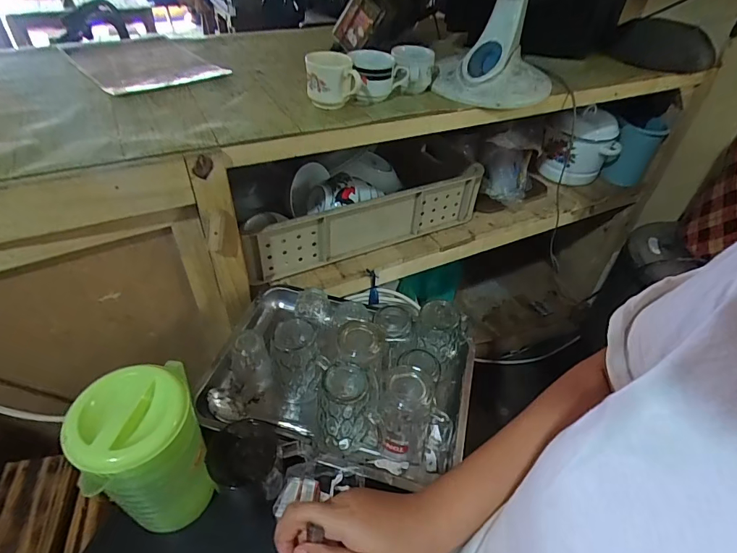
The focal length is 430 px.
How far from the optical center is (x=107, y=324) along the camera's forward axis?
0.727 metres

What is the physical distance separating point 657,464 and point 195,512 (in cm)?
49.2

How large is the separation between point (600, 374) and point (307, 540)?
27.8 cm

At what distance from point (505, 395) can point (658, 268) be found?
65.5 centimetres

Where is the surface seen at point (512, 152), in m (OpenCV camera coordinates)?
(0.398, -0.342, 1.171)

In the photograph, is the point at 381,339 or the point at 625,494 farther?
the point at 381,339

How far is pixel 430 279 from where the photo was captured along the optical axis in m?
1.467

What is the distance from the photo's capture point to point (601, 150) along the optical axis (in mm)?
1174

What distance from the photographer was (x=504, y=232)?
1.087 meters

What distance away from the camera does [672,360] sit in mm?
192

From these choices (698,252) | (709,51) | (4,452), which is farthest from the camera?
(709,51)

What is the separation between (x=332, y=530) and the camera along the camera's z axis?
319 mm

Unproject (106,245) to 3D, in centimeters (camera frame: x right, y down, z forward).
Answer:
(-39.6, -4.6, 64.1)

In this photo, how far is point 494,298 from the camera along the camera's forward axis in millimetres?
1561

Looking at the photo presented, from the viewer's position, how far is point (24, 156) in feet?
1.791

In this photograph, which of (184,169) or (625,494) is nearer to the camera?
(625,494)

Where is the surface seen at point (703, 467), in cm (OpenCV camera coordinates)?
(13.1, 7.5, 16.6)

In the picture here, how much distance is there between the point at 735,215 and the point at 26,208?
127.7 cm

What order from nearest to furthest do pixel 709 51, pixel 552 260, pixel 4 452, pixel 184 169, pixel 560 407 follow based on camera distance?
1. pixel 560 407
2. pixel 184 169
3. pixel 4 452
4. pixel 709 51
5. pixel 552 260

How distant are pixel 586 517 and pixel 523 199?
3.362 ft

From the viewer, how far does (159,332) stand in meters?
0.785
